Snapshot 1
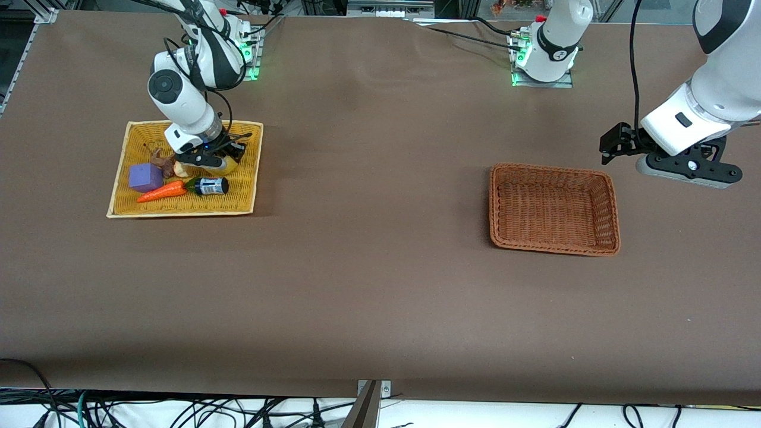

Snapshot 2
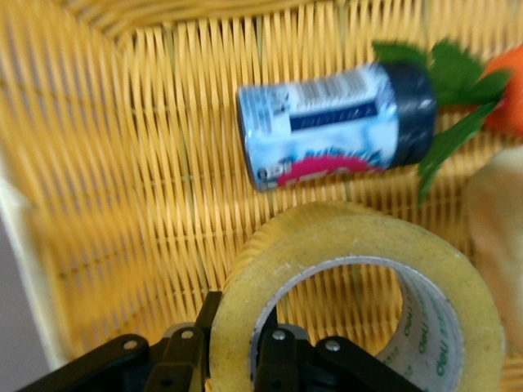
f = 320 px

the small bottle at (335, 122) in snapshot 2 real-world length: 7.9 centimeters
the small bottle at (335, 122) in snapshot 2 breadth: 4.0 centimeters
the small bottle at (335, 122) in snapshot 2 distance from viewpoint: 12.3 centimeters
